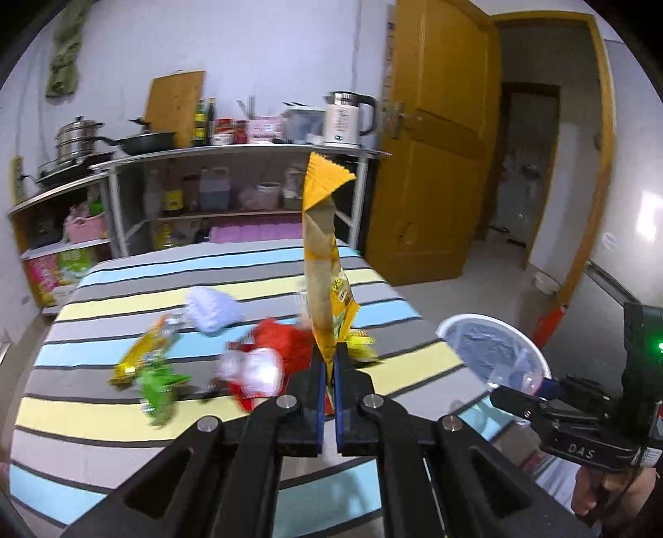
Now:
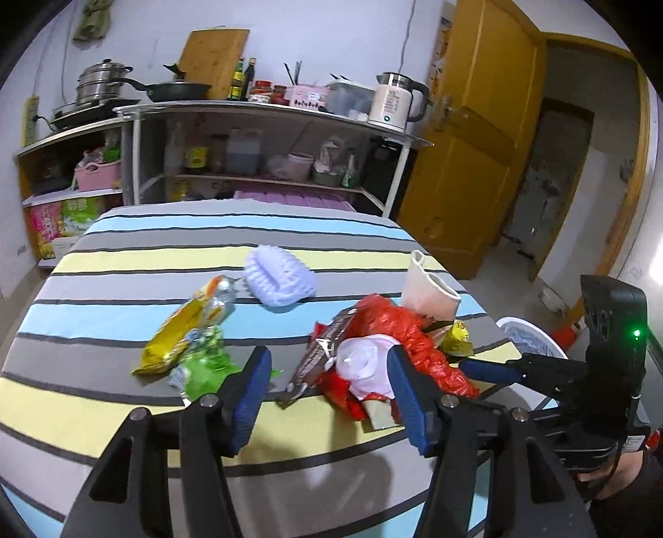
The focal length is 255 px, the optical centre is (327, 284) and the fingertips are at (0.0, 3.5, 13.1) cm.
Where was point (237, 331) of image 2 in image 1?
[181, 352]
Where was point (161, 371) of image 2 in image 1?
[126, 381]
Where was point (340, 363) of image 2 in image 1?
[238, 372]
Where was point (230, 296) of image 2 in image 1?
[175, 327]
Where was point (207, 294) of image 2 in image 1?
[157, 328]
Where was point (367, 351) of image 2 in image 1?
[254, 361]
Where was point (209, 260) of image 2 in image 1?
[168, 301]
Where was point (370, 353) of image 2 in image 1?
[256, 363]
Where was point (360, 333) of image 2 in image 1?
[252, 348]
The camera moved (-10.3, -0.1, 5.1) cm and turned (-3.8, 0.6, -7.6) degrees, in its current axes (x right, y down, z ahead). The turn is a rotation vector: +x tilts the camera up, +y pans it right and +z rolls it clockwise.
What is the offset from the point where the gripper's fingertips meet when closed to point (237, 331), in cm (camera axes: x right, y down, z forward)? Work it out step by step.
In image 1: (181, 352)
Lens distortion: too large to triangulate
Depth by eye: about 20.1 cm
Right of the camera: about -7.5 cm
Down from the camera: about 4.0 cm
From the fingertips = (right, down, depth) - fingertips = (-7.5, 4.0, 20.1) - (0.0, 3.5, 13.1) = (-7.5, 0.5, 7.0) cm
Between the fingers? no
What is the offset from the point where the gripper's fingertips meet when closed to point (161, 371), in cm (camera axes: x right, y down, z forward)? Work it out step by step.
In image 1: (126, 381)
Lens distortion: too large to triangulate
Depth by eye: about 14.2 cm
Right of the camera: about -11.5 cm
Down from the camera: about 6.0 cm
From the fingertips = (right, down, depth) - fingertips = (-11.5, 6.0, 14.2) - (0.0, 3.5, 13.1) = (-11.5, 2.5, 1.1) cm
Between the fingers? no
